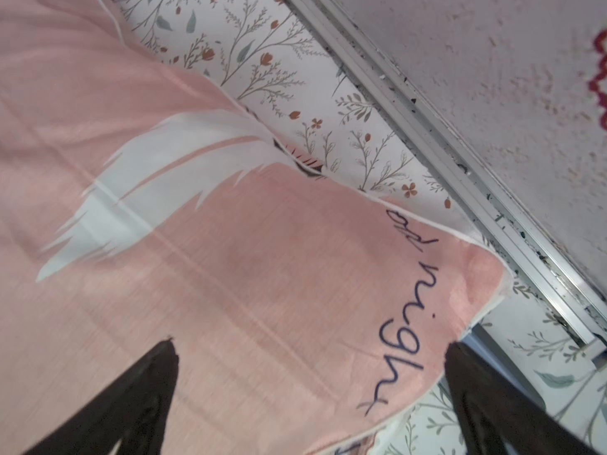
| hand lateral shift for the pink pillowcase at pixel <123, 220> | left: 10.3 cm |
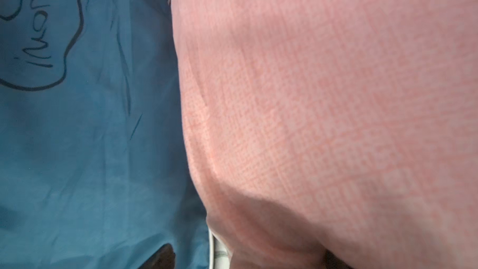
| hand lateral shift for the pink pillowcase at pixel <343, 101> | right: 3.0 cm |
